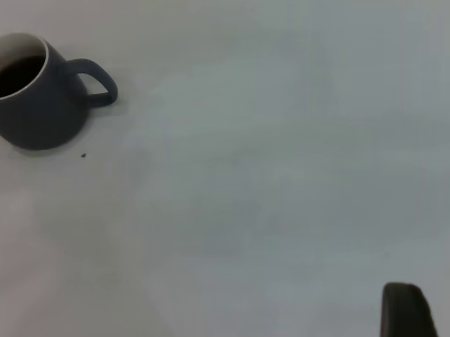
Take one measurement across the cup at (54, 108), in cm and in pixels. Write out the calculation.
Real span ≈ 9.7 cm
Edge pixels: (54, 48), (54, 147)
Span in pixels = 147 − 48 = 99 px
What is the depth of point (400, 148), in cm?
53.6
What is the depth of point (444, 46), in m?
0.589
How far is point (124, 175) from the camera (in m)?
0.542
